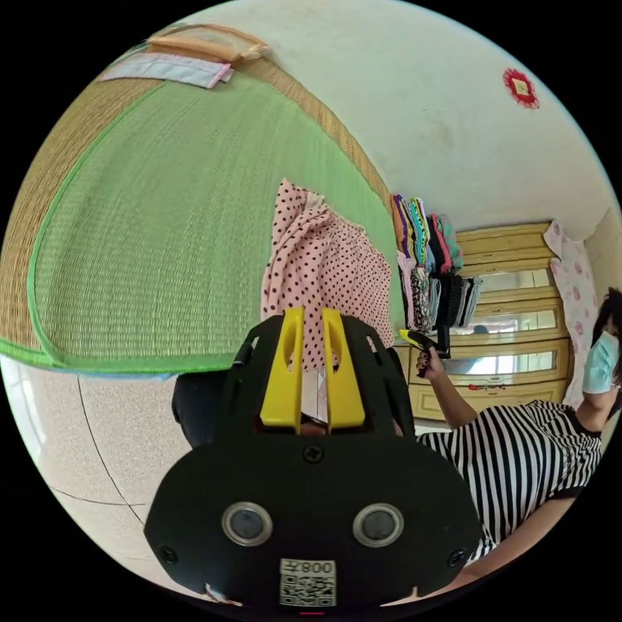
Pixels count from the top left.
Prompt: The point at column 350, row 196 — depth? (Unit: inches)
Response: About 21.5 in

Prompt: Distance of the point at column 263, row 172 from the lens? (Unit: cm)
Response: About 27.1 cm

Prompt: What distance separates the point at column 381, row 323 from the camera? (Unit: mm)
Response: About 590 mm

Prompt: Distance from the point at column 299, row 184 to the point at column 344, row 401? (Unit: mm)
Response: About 434 mm

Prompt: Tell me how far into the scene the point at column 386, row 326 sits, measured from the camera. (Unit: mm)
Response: About 612 mm

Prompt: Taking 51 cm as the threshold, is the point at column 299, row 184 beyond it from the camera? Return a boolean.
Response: False

